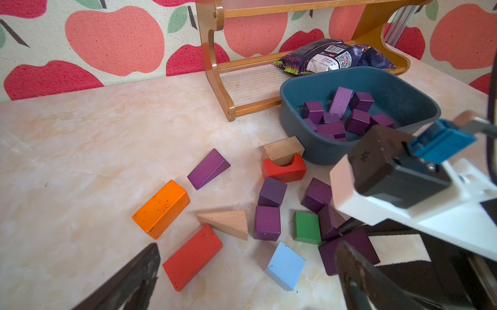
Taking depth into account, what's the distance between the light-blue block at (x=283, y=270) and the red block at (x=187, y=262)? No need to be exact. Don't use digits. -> one hundred two millimetres
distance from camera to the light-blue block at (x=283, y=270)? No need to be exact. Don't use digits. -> one hundred seventy-two millimetres
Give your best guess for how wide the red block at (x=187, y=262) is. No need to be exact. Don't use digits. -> thirty-one millimetres
